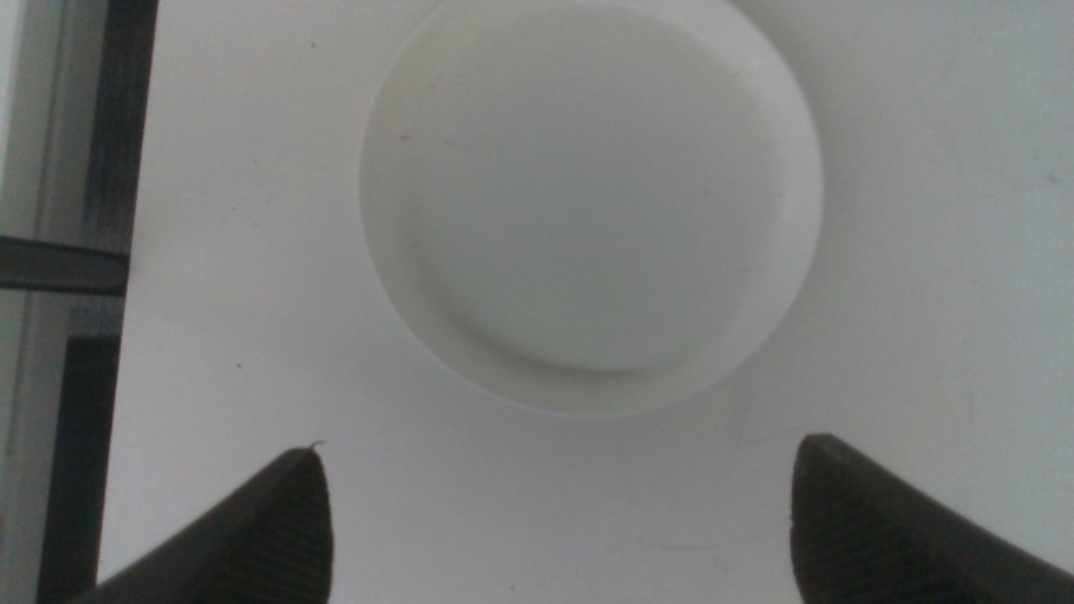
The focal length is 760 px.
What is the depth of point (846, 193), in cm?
31.6
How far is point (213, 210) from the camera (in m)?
0.308
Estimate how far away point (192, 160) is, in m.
0.309
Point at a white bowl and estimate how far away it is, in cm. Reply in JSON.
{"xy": [591, 198], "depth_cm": 31.3}
